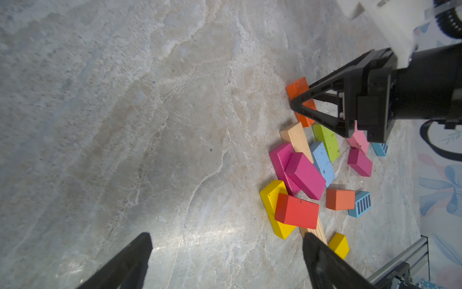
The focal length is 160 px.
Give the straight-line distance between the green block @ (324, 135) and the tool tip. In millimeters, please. 221
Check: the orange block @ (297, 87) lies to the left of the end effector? No
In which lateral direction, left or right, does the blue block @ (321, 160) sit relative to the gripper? right
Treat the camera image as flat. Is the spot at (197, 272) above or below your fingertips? Below
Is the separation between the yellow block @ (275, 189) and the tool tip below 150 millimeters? Yes
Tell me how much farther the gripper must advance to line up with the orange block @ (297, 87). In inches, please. 6.5
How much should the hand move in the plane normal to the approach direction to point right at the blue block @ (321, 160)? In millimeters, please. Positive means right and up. (138, -36)
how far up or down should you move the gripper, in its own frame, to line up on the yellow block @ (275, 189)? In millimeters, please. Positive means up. -40
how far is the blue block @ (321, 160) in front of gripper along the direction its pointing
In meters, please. 0.141
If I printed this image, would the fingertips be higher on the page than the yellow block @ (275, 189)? No
